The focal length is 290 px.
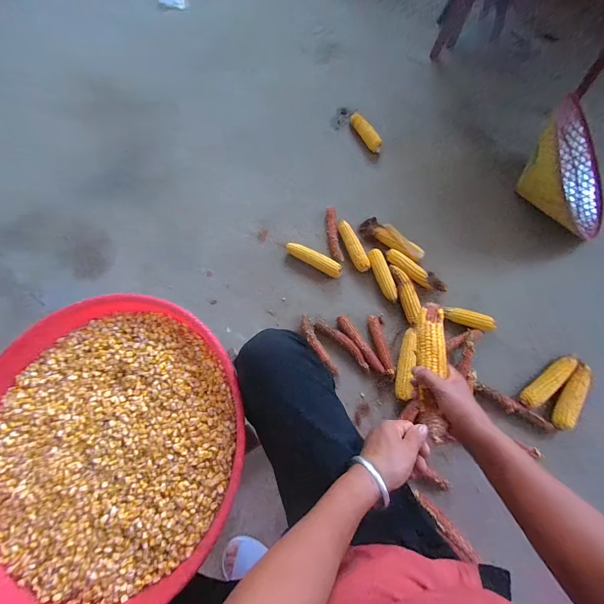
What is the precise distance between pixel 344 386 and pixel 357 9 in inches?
69.83

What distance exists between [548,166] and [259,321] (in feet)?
3.279

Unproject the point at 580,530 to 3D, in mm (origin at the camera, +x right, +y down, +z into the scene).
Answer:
(298, 245, 311)

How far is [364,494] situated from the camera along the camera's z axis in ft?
1.069

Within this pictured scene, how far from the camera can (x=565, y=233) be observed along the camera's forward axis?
3.024 ft

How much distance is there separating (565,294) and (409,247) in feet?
1.915

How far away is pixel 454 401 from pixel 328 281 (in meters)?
0.615

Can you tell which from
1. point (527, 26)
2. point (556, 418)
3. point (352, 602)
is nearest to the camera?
point (352, 602)

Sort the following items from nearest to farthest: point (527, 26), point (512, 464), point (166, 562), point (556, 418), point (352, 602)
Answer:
point (352, 602) → point (512, 464) → point (166, 562) → point (556, 418) → point (527, 26)

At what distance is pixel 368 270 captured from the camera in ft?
3.178

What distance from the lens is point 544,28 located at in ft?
3.841

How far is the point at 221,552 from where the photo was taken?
0.721 meters

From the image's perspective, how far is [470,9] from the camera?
1244mm

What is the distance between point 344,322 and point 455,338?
33.3 cm

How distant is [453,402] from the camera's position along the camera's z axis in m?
0.415

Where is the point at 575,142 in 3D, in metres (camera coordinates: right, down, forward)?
(0.955, -0.556, 1.013)

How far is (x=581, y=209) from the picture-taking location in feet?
3.388

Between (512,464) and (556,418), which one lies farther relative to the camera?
(556,418)

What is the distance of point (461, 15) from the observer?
49.57 inches

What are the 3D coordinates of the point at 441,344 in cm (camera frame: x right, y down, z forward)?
(23.8, 7.3, 49.6)

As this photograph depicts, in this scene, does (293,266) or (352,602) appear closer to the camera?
(352,602)

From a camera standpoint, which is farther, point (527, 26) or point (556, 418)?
point (527, 26)

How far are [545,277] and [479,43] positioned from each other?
1.113m
